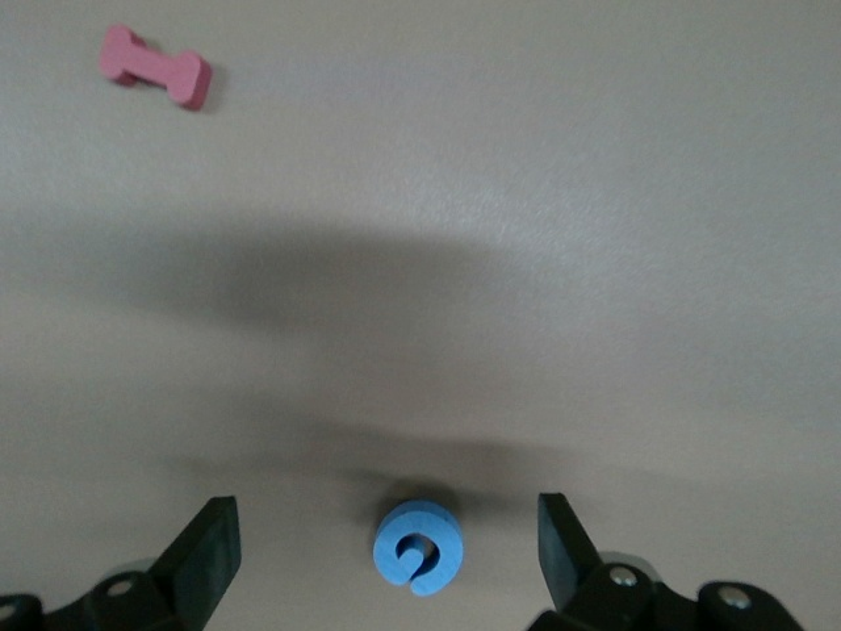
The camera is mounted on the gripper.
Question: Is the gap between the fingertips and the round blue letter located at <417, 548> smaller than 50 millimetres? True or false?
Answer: true

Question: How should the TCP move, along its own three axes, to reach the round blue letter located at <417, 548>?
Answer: 9 millimetres to the right, 25 millimetres down, 16 millimetres forward

